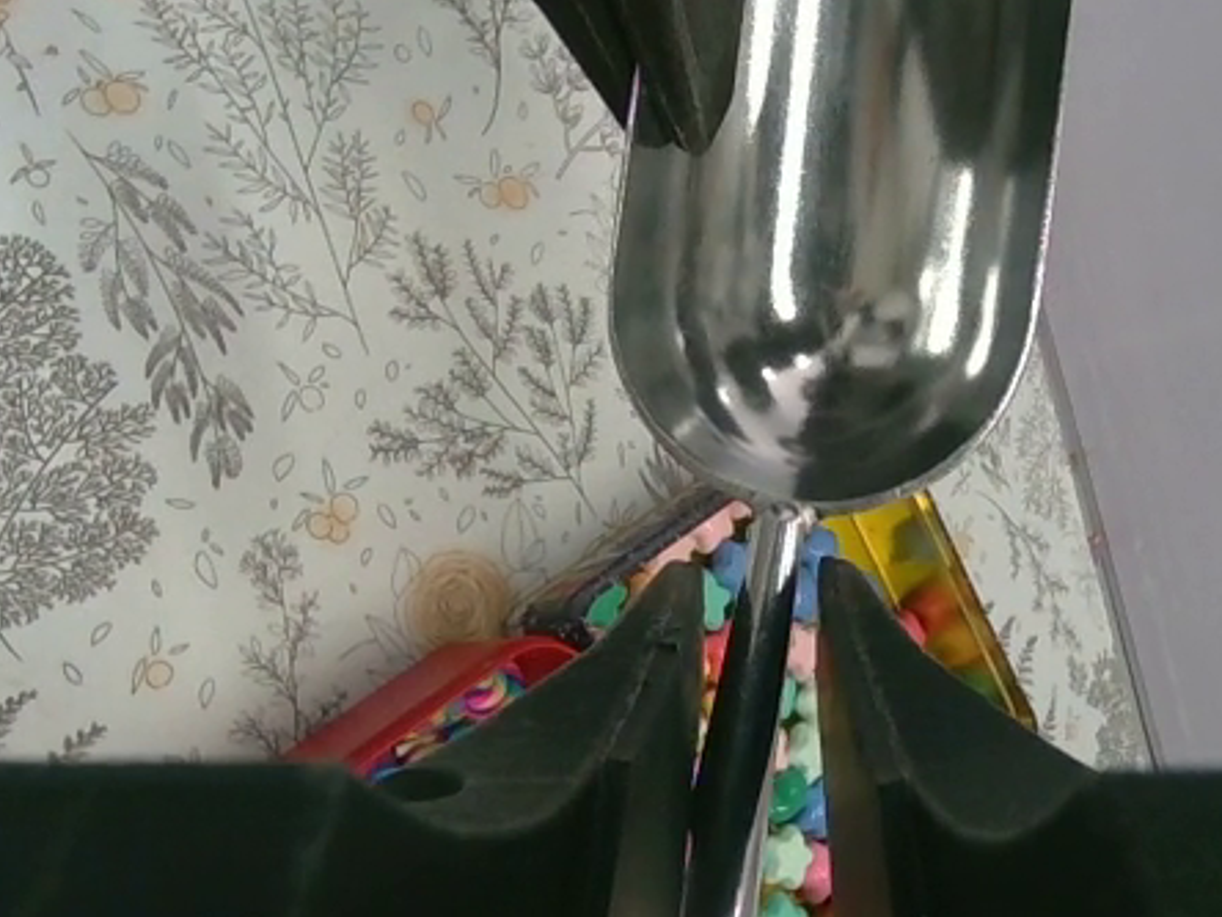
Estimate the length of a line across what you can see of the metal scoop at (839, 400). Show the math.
True size ≈ 4.9 cm
Endpoints: (620, 374), (991, 419)
Size in pixels = √((991 − 620)² + (419 − 374)²) = 374 px
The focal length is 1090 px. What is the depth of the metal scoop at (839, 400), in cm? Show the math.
Distance from the camera = focal length × true size ÷ size in pixels = 1090 × 4.9 ÷ 374 = 14.3 cm
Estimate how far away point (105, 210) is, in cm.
31.9
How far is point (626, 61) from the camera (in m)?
0.146
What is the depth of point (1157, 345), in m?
0.601
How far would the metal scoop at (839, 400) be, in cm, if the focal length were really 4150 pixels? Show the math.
Distance from the camera = focal length × true size ÷ size in pixels = 4150 × 4.9 ÷ 374 = 54.4 cm
